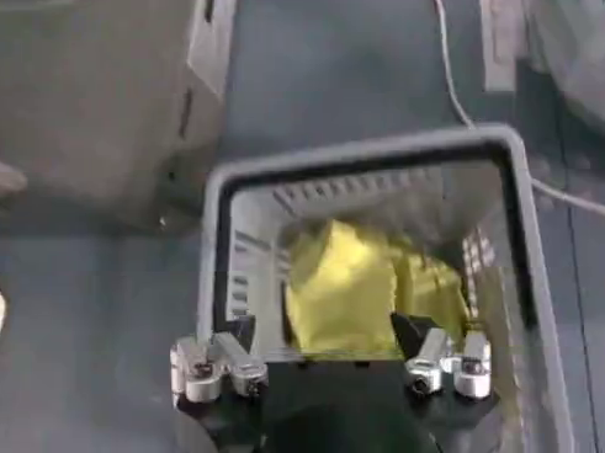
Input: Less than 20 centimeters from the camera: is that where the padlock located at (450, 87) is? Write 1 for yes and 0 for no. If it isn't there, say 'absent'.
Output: absent
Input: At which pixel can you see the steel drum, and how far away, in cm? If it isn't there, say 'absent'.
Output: absent
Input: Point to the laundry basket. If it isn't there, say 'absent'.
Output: (238, 198)
